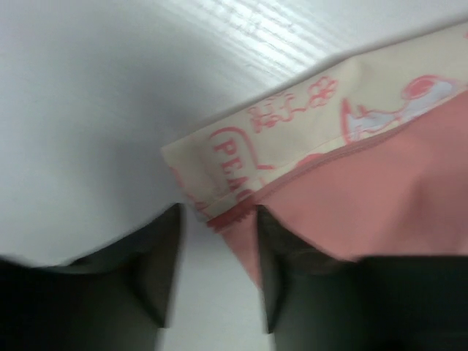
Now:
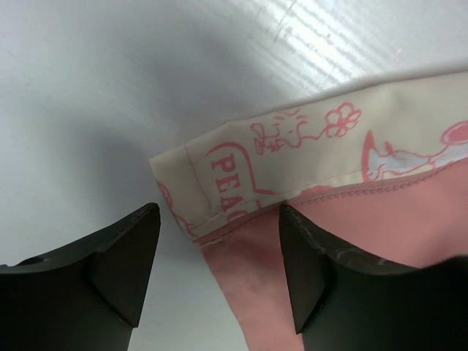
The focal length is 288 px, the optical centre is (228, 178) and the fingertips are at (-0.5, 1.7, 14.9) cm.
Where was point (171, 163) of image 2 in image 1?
[179, 149]
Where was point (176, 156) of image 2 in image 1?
[183, 143]
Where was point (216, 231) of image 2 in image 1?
[228, 211]
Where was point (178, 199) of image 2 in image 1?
[188, 180]
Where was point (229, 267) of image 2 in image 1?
[247, 244]
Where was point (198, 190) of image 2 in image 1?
[204, 173]
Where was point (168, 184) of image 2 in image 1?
[178, 167]
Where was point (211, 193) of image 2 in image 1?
[217, 175]
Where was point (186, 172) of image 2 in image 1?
[193, 156]
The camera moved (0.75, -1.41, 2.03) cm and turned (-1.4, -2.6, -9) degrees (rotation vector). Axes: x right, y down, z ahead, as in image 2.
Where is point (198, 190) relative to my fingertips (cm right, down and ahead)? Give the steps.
In image 1: (204, 173)
Lens distortion: small
With the camera's turn undone = (204, 173) rotated by (1.4, 2.6, 9) degrees = (219, 163)
Parallax in y = 163 − 190 = -27 px
Pixels from centre = 163 − 178 = -15 px
Depth = (focal length × move down − pixels from centre × move ahead) ÷ parallax = (288 × (-1.41) − (-15) × 2.03) ÷ (-27) = (-406.08 − (-30.45)) ÷ (-27) = -375.63 ÷ (-27) = 13.9 cm
Right of the camera = (x − centre x) × depth ÷ focal length = (198 − 228) × 13.9 ÷ 288 = -1.4 cm
Down from the camera = (y − centre y) × depth ÷ focal length = (190 − 178) × 13.9 ÷ 288 = 0.6 cm
Offset = (right, down, depth) − fingertips = (-1.4, 0.6, 13.9) − (-0.5, 1.7, 14.9) = (-0.9, -1.1, -1.0) cm
Between the fingers? maybe
